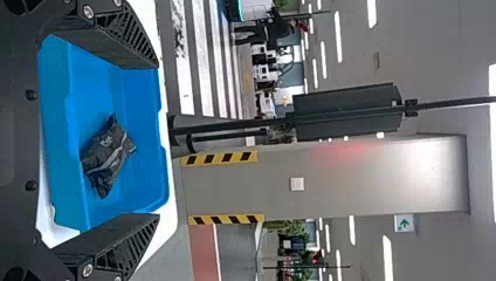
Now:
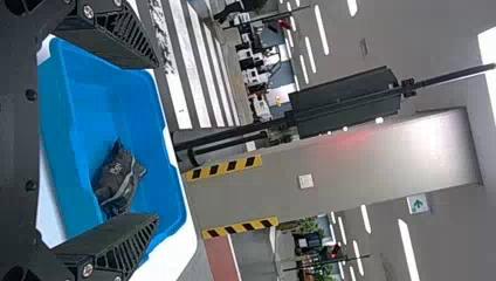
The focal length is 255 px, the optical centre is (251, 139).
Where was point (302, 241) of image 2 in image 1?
[286, 243]
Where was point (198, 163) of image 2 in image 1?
[195, 150]
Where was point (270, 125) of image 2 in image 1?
[272, 124]
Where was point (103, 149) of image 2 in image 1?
[97, 121]
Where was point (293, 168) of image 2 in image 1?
[287, 169]
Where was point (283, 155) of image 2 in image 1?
[279, 155]
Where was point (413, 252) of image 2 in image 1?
[392, 269]
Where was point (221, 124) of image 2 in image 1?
[224, 115]
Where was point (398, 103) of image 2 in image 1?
[398, 121]
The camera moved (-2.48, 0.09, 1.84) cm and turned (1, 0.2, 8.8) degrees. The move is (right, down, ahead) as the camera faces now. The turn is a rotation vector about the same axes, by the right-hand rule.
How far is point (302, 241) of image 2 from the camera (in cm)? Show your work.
Same point in image 1: (286, 243)
Lens distortion: small
Without the rotation = (286, 243) rotated by (-1, -0.2, -8.8) degrees = (301, 242)
Shift in x = 301 − 302 = -1 px, too small to triangulate
Depth by eye ≈ 813.3 cm
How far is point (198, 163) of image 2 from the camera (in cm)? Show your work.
Same point in image 1: (195, 150)
Lens distortion: small
Without the rotation = (195, 150) rotated by (-1, -0.2, -8.8) degrees = (197, 163)
Shift in x = 197 − 198 = -1 px, too small to triangulate
Depth by eye ≈ 303.4 cm
